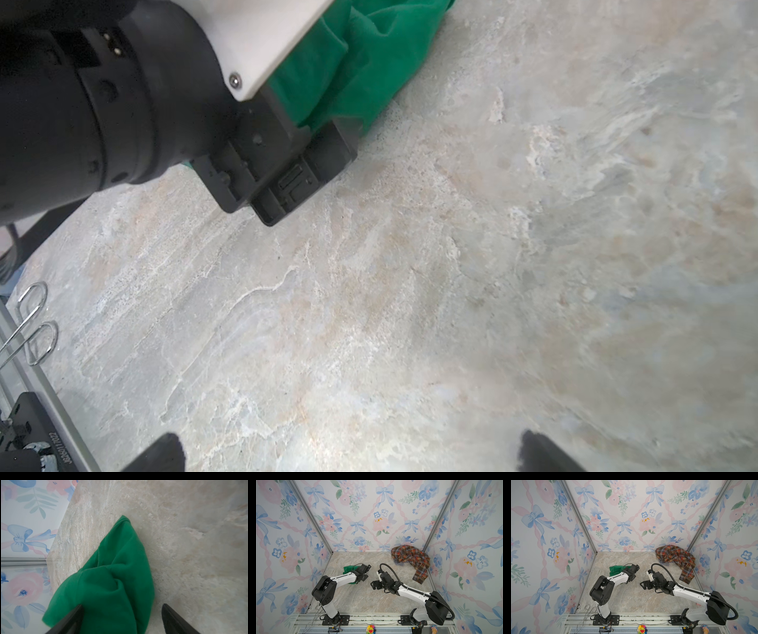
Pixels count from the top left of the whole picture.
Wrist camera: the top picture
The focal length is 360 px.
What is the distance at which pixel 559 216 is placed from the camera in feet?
0.702

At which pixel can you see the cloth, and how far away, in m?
[383, 43], 0.250 m

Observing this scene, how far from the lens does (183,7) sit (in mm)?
137

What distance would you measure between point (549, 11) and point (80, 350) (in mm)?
510

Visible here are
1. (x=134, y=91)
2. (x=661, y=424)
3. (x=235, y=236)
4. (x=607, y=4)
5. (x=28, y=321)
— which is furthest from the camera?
(x=28, y=321)

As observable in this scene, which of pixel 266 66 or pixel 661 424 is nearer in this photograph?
pixel 266 66

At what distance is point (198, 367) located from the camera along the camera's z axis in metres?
0.285

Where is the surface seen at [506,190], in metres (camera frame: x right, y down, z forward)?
(0.079, -0.027, 0.230)

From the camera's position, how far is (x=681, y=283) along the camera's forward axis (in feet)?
0.602

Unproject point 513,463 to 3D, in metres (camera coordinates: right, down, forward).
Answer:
(0.070, 0.111, 0.187)

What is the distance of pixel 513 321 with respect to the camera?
0.207 meters

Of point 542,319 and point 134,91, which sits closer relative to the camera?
point 134,91

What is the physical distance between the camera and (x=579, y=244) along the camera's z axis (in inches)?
8.10

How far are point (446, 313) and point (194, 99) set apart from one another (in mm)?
170

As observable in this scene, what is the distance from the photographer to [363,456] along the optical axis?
0.216 m

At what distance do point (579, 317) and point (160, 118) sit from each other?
0.694 ft

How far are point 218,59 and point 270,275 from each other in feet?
0.571

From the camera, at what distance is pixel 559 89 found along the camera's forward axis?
0.772ft
